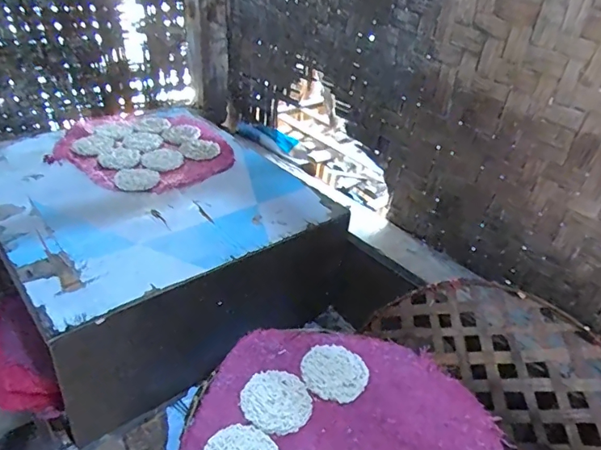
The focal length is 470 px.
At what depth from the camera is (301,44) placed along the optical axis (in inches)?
45.05

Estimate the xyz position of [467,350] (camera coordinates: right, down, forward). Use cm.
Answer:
(24.7, 18.7, 71.8)

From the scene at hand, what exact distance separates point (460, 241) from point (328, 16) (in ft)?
1.84

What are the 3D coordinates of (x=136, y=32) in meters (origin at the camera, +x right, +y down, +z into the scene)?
(-0.440, -0.517, 1.230)

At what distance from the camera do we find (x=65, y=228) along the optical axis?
28.01 inches

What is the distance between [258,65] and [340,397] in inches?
39.91

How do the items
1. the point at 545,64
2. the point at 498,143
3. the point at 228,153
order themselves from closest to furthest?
the point at 545,64 → the point at 498,143 → the point at 228,153

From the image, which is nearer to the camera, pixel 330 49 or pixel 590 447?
pixel 590 447

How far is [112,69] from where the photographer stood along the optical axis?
123.8 cm

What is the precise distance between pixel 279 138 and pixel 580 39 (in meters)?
0.80

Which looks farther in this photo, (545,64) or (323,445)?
(545,64)

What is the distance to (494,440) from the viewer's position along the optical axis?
0.53m

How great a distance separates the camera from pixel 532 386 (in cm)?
66.8

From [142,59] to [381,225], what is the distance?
31.54 inches

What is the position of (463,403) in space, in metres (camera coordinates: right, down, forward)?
(0.189, 0.209, 0.563)

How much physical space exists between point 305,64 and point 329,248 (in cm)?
52.0

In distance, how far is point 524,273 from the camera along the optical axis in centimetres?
89.1

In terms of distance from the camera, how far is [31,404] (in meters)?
0.69

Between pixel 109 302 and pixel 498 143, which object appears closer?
pixel 109 302

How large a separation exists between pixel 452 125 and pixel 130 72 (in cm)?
87.6

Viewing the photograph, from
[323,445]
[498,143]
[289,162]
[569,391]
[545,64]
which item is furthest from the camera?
[289,162]

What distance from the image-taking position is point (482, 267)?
3.126 feet

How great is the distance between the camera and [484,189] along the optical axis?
882 millimetres
